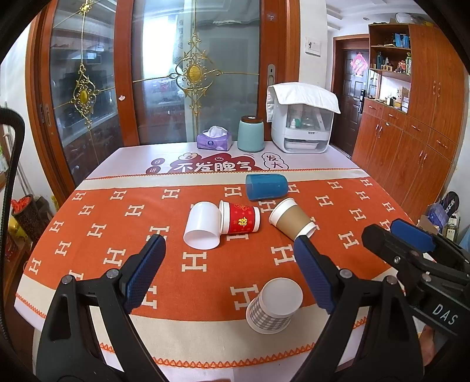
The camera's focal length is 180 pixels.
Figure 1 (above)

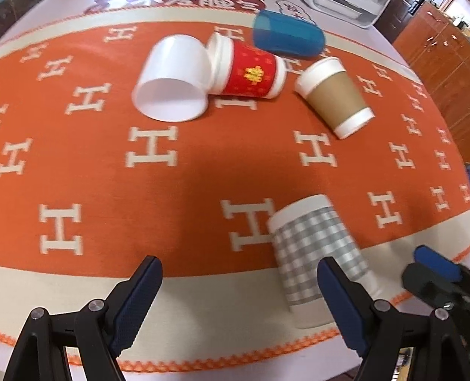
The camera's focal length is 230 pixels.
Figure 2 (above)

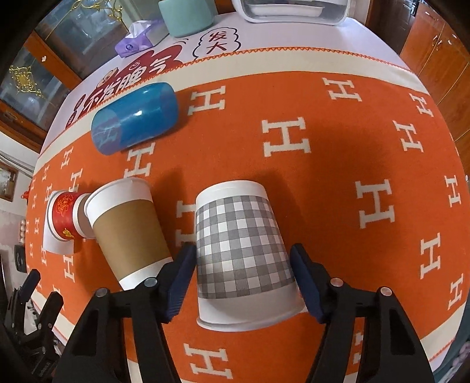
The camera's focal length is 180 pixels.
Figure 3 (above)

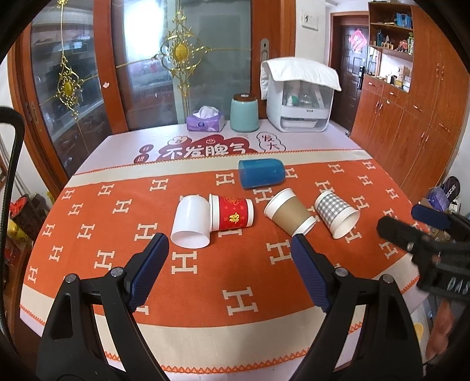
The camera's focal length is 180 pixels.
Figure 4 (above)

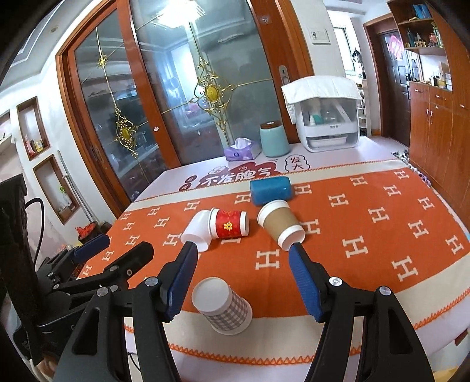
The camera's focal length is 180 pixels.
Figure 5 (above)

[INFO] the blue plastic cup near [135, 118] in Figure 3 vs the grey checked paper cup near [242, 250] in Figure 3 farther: blue plastic cup
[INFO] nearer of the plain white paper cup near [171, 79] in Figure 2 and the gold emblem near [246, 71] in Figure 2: plain white paper cup
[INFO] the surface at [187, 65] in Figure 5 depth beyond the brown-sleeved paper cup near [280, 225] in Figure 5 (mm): 347
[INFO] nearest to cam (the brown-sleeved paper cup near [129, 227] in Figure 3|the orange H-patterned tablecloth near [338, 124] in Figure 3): brown-sleeved paper cup
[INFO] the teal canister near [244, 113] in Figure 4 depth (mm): 627
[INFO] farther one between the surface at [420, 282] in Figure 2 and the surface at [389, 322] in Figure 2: surface at [420, 282] in Figure 2
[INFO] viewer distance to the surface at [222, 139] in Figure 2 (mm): 222
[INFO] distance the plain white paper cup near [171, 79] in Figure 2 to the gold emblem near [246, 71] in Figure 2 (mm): 75
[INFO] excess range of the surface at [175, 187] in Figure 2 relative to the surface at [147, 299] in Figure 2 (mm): 101
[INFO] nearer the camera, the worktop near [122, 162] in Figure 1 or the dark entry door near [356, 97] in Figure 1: worktop
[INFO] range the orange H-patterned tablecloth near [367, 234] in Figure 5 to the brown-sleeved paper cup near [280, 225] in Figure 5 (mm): 187
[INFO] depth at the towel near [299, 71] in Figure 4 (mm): 509
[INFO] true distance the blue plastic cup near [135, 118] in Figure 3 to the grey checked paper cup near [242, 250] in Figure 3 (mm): 172
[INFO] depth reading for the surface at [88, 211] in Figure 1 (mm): 397
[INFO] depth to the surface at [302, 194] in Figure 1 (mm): 496
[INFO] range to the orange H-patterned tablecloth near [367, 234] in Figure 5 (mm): 299
